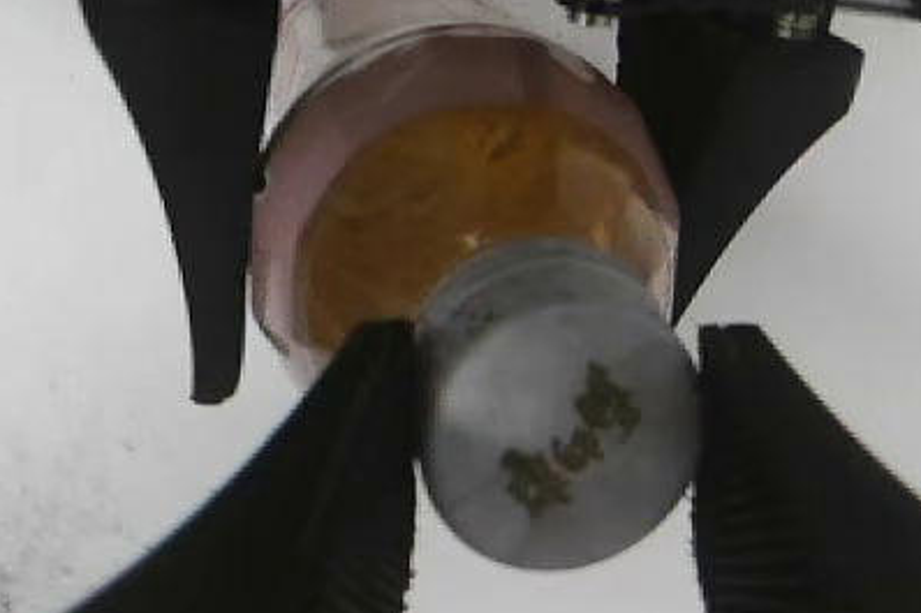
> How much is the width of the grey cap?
Approximately 2.6cm.
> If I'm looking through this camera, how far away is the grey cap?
Looks like 10.6cm.
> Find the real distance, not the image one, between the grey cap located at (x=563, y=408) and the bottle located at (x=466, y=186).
My estimate is 3.7cm.
